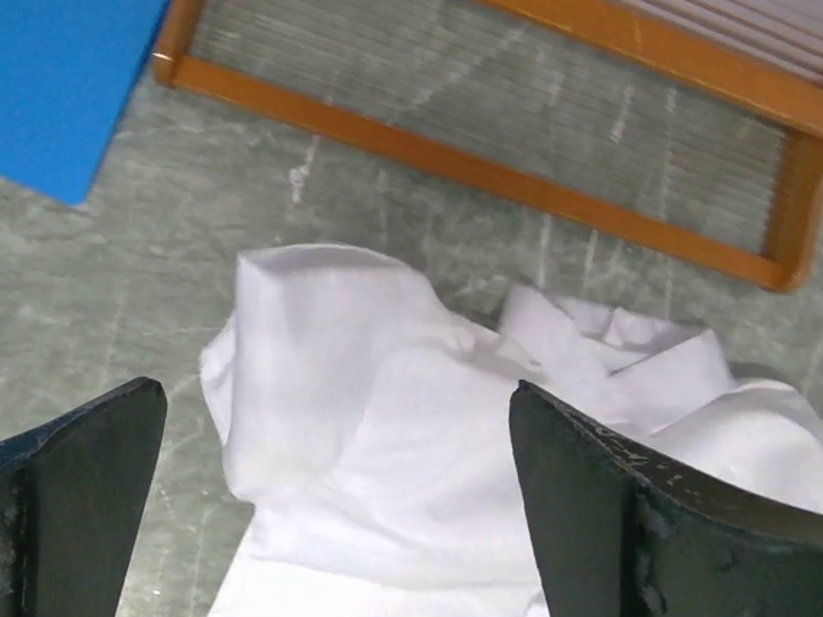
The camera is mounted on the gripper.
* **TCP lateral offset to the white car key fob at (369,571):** No white car key fob in this image.
